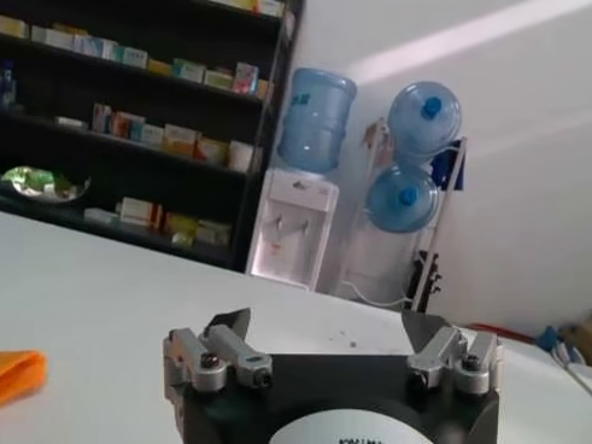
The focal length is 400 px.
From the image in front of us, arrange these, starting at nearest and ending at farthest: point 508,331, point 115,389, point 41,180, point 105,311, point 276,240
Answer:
1. point 115,389
2. point 105,311
3. point 276,240
4. point 41,180
5. point 508,331

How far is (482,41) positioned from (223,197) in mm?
1390

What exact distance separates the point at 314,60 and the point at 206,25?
514 mm

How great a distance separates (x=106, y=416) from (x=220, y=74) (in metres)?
1.64

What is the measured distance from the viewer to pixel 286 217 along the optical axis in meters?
1.60

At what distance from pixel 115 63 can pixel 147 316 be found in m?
1.55

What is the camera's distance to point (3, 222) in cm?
65.5

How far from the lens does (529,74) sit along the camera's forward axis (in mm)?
1741

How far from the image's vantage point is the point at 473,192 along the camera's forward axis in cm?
188.4

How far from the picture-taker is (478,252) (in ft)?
6.39

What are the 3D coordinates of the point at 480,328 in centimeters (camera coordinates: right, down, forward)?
(95.1, 54.9, 199.3)

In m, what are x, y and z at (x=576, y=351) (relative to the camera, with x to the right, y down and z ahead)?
(1.272, 0.586, 1.729)

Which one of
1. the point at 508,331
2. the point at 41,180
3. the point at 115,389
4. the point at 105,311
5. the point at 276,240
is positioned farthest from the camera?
the point at 508,331

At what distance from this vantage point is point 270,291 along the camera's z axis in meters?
0.63

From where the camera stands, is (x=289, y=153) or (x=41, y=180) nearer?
(x=289, y=153)

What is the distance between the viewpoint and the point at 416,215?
1.48 meters

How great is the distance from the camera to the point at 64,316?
438 mm

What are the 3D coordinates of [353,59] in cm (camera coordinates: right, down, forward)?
(26.7, -74.4, 180.5)

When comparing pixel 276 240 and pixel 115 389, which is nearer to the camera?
pixel 115 389

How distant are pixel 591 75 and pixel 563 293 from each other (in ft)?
3.44

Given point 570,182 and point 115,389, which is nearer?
point 115,389

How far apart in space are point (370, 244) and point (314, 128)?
27.63 inches

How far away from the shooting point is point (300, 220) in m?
1.60
